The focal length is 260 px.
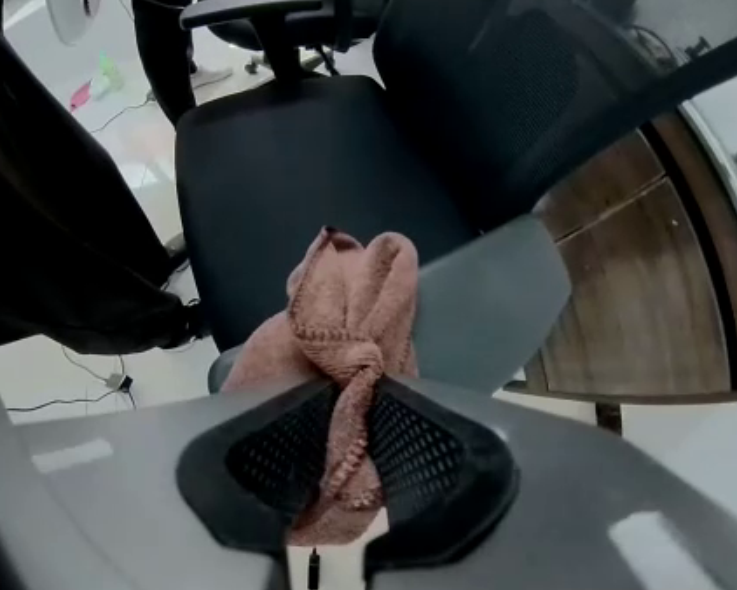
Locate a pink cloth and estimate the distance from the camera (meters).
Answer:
(346, 318), 0.118 meters

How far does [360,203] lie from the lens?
0.38m

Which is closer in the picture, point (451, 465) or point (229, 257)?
point (451, 465)

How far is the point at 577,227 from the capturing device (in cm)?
47.2

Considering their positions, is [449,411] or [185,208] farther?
[185,208]

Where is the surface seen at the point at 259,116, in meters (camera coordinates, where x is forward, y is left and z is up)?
(0.378, 0.198, 0.313)

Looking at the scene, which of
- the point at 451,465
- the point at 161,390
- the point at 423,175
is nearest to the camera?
the point at 451,465

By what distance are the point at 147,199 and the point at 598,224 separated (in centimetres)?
133.6

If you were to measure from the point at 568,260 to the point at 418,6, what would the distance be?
1.902 ft

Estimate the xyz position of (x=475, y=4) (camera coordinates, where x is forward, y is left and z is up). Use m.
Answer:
(0.204, -0.151, 0.371)

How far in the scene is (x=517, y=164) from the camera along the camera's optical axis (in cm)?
32.4

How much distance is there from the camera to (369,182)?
1.281 feet

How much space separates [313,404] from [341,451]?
0.02 meters

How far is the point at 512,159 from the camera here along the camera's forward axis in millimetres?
327

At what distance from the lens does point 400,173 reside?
40.6cm

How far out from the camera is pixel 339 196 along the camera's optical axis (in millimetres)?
376

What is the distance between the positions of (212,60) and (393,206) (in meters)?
1.47

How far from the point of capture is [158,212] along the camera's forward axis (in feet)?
2.46
